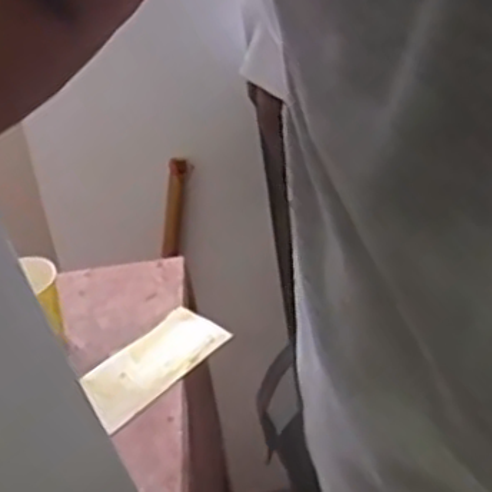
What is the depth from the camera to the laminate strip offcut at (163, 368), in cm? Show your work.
Edge pixels: (94, 411), (211, 320)
Real size parallel to the image plane ~ 14.6 cm
Size in the image = sqrt((211 - 94)**2 + (411 - 320)**2) = 148 px
Focal length ~ 830 px
Distance from the camera = focal length * real size / size in the image = 830 * 14.6 / 148 = 81.9 cm
